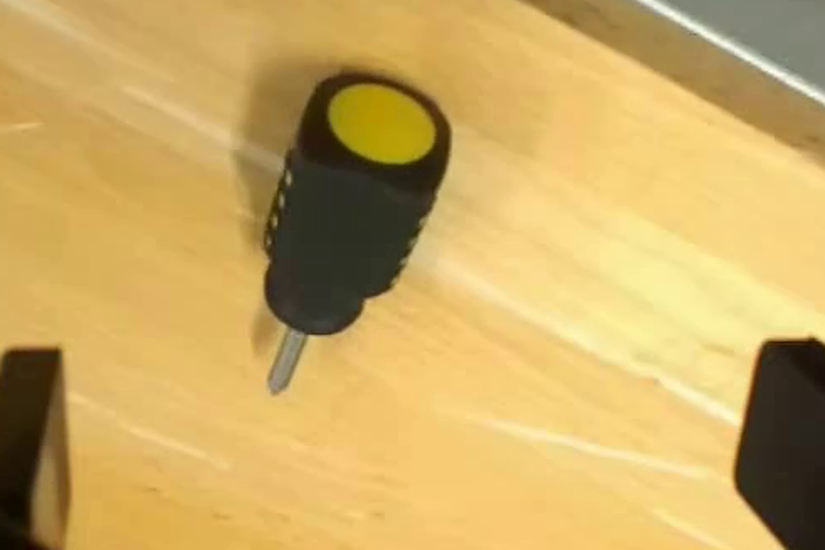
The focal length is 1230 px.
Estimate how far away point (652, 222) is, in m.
0.26
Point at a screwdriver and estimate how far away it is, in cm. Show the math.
Pixel: (348, 217)
Opposite edges: (268, 210), (406, 261)
Size in pixels = sqrt((406 - 268)^2 + (261 - 210)^2) = 147 px
True size ≈ 2.9 cm
Distance = focal length * true size / size in pixels = 1230 * 2.9 / 147 = 24.3 cm
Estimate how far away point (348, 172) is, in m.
0.23
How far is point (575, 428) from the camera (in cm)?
32.6
